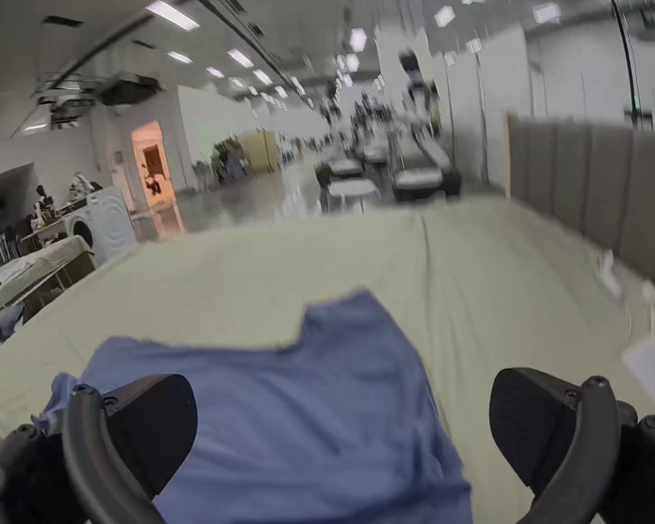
the shirt near x=327, y=447 distance from viewpoint	0.3 m
closer to viewer pixel x=339, y=378 vs pixel x=314, y=72	pixel x=339, y=378
pixel x=286, y=82/pixel x=434, y=142 farther from lens	pixel x=286, y=82
pixel x=131, y=258 distance from lens	1.0 m
3D dist the shirt near x=327, y=447 to pixel x=434, y=142	2.7 m
pixel x=465, y=192 depth	2.7 m
pixel x=339, y=378 ↔ pixel x=465, y=192 distance	3.0 m
pixel x=131, y=258 to pixel x=263, y=297 straight line	0.9 m
